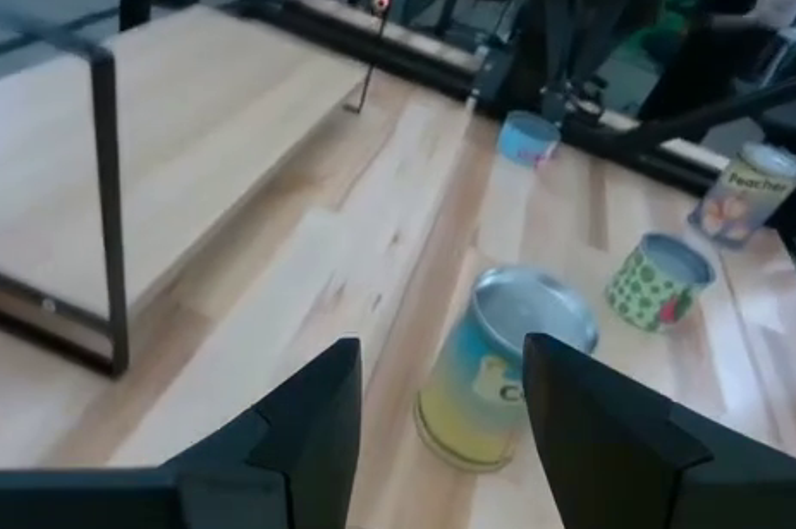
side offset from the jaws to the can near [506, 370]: Right 0.044 metres.
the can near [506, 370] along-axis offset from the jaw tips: 0.133 metres.
